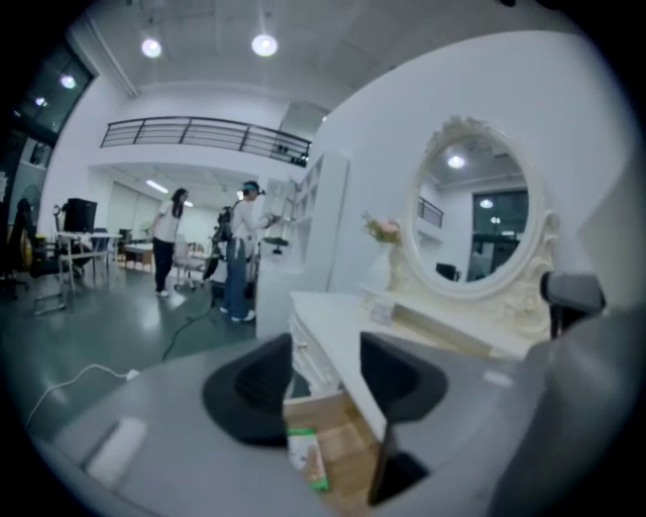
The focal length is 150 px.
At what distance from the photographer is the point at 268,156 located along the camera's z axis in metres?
2.886

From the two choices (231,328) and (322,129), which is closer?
(231,328)

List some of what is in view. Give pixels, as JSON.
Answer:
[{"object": "packet", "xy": [307, 455]}, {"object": "drawer floor", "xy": [349, 445]}]

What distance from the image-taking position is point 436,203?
0.528m

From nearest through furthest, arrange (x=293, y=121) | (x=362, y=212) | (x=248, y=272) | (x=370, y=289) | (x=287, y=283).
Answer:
(x=370, y=289) → (x=362, y=212) → (x=287, y=283) → (x=248, y=272) → (x=293, y=121)

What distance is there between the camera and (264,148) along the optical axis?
9.302 feet

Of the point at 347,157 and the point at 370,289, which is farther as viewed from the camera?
the point at 347,157

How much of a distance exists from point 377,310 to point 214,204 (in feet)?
17.510

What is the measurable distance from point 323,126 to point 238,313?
3552mm

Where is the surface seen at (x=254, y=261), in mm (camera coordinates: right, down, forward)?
(-1177, 39, 2468)

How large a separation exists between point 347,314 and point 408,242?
1.279 ft

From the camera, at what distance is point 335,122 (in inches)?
75.00

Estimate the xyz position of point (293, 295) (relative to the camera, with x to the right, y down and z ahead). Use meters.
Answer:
(-0.139, 0.167, 0.673)

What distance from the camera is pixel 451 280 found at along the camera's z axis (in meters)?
0.432

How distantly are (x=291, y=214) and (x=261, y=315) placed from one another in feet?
4.701

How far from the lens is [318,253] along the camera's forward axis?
50.36 inches

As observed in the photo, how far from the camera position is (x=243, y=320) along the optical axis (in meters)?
1.577

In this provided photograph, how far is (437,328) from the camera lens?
399 mm
